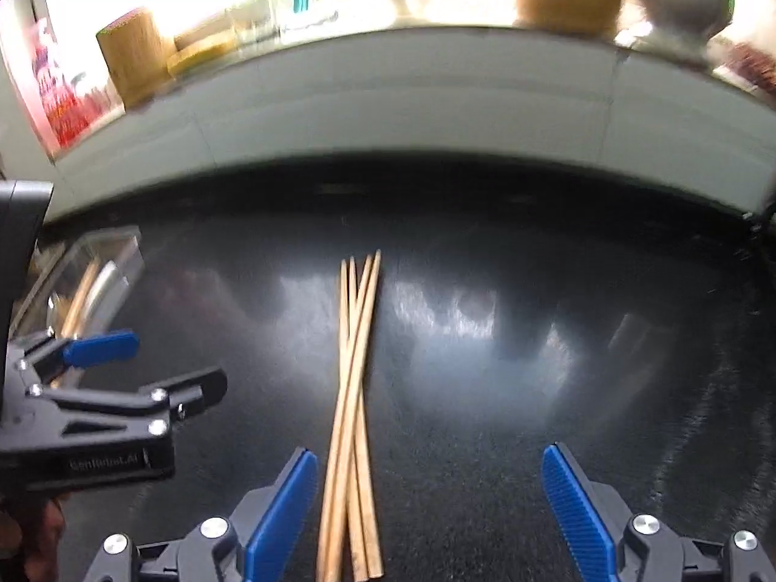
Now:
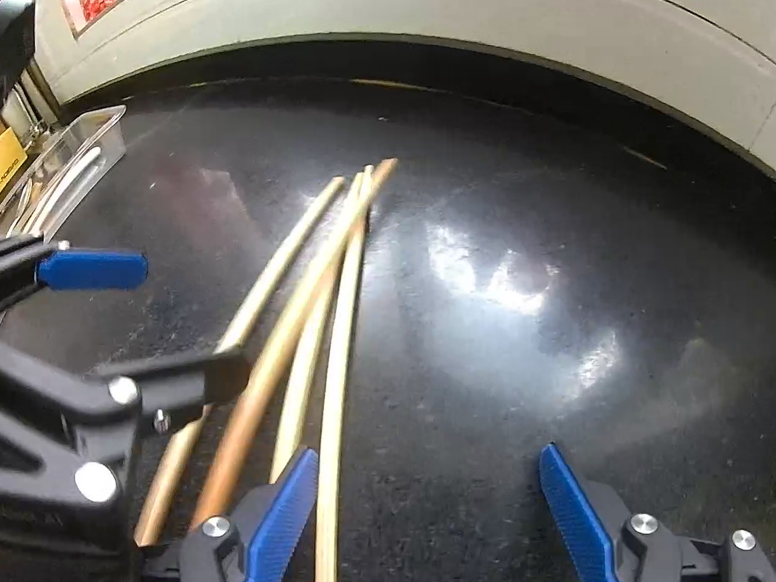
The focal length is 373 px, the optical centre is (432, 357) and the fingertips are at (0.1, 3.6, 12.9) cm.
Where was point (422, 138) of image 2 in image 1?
[381, 223]
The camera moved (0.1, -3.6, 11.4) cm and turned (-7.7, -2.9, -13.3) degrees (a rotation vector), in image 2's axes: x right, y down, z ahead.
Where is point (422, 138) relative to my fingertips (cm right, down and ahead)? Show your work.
Match in image 1: (381, 223)
Lens distortion: too large to triangulate
Estimated depth ~ 19.4 cm
Right of the camera ~ -0.6 cm
Down from the camera ~ -12.9 cm
Offset = (right, down, depth) - fingertips = (-0.6, -12.9, 19.4) - (0.1, 3.6, 12.9) = (-0.7, -16.5, 6.5) cm
If I closed now, would that point be between the fingertips? no
